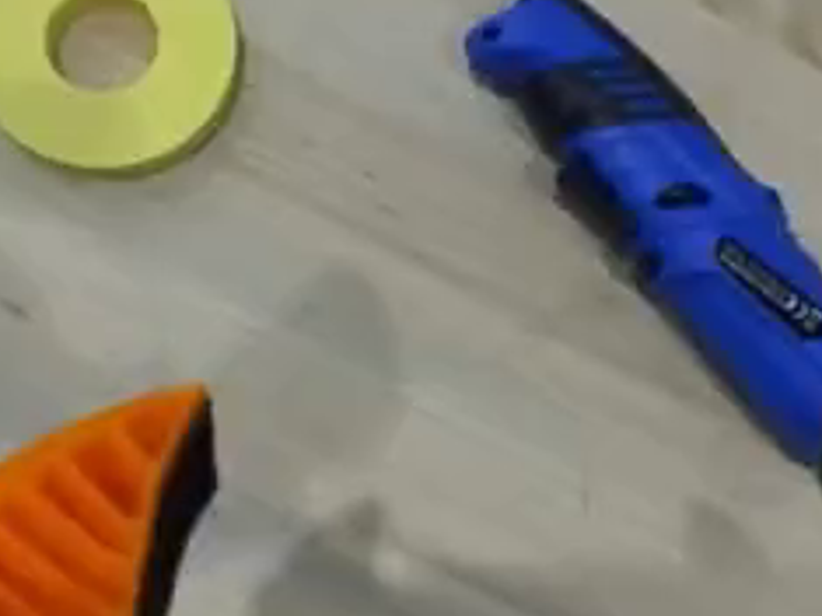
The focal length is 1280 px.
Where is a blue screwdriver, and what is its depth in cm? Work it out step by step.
Position in the image: (697, 225)
Edge pixels: (628, 266), (741, 167)
Apparent size = √((741 − 628)² + (266 − 167)²) = 150 px
Real size ≈ 5.0 cm
Depth = focal length × real size ÷ apparent size = 1280 × 5.0 ÷ 150 = 42.7 cm
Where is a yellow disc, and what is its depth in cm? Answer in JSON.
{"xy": [103, 43], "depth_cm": 44.4}
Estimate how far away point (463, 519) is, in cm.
44.1
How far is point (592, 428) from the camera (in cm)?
45.1
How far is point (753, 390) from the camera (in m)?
0.43
